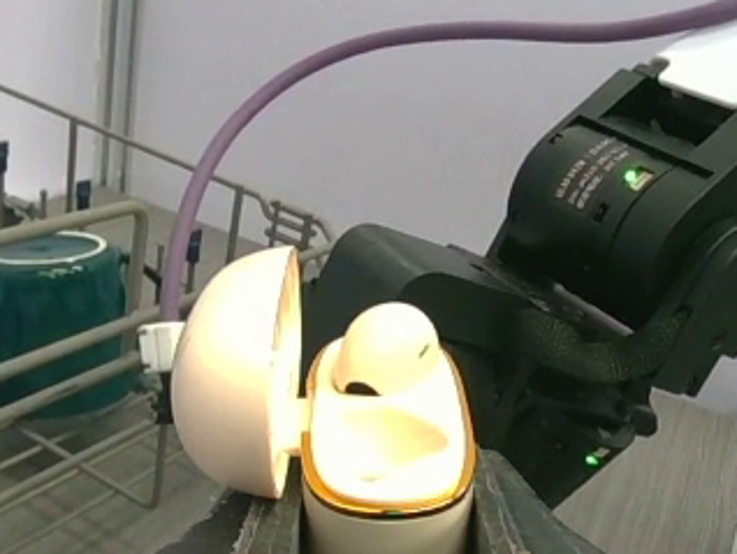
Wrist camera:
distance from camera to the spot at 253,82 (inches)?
37 in

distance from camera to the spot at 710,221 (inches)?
10 in

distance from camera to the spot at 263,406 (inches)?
4 in

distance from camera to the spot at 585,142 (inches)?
11 in

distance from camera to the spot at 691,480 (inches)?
26 in

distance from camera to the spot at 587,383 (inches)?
10 in

